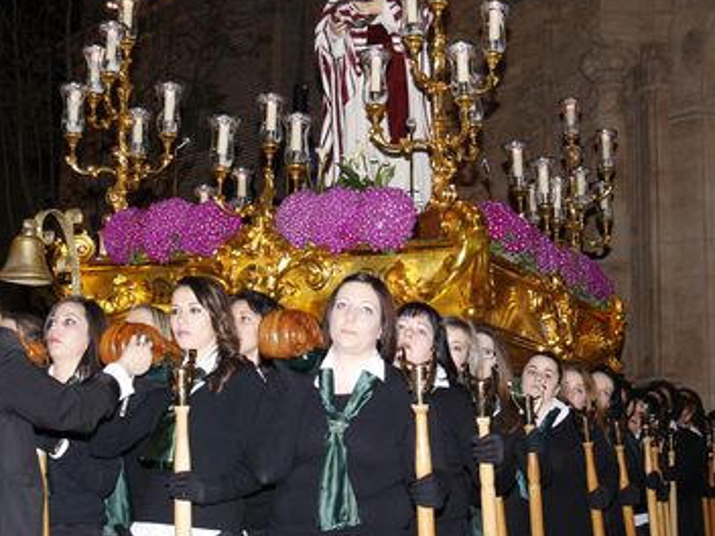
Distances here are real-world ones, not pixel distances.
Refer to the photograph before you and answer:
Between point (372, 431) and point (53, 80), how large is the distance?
18.0 m

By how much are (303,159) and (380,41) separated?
1.89m

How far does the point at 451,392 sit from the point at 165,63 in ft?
56.2

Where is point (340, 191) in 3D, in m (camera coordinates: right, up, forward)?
(-0.11, 0.51, 8.19)

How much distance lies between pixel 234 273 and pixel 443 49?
2.10 m

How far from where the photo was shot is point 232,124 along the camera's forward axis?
356 inches

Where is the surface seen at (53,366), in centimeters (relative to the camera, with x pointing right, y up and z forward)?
(-140, -45, 577)

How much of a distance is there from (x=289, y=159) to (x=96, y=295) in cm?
177

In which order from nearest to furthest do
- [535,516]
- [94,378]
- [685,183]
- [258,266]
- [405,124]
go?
1. [94,378]
2. [535,516]
3. [258,266]
4. [405,124]
5. [685,183]

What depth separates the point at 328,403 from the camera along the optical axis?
461 centimetres

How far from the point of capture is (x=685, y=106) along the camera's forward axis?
1541cm

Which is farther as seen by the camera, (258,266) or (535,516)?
(258,266)

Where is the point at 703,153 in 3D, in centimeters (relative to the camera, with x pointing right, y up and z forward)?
(431, 143, 1525)

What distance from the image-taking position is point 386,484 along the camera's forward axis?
454cm

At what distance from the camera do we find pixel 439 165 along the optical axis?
27.1 feet

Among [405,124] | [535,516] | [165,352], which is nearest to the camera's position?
[165,352]

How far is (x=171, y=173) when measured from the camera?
20.5 metres

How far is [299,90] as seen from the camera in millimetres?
10027

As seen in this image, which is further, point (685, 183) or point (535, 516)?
point (685, 183)

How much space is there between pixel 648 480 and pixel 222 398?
12.4ft

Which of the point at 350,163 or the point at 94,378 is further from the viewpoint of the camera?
the point at 350,163

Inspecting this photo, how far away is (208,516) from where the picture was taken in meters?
4.81

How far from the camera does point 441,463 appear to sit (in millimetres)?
4808
